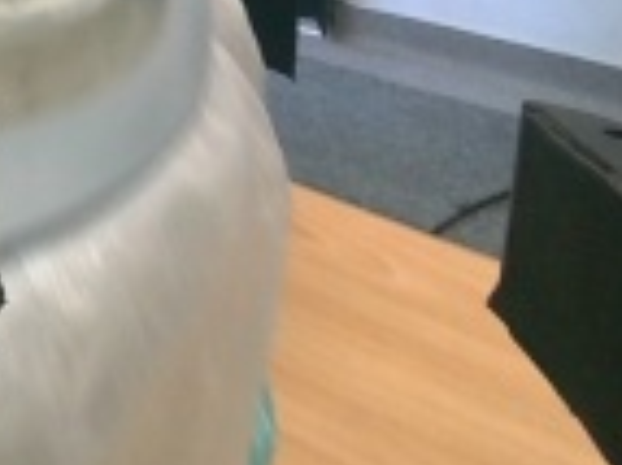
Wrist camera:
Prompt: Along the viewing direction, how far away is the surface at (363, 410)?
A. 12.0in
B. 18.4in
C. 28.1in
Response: B. 18.4in

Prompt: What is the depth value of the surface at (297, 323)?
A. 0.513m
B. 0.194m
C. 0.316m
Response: A. 0.513m

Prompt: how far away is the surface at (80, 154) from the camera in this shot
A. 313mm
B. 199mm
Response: B. 199mm

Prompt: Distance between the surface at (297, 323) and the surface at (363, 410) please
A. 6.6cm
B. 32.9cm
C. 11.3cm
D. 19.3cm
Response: A. 6.6cm

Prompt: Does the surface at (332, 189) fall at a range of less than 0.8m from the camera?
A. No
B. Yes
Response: A. No

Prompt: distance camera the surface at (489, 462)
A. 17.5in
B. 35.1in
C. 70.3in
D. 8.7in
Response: A. 17.5in

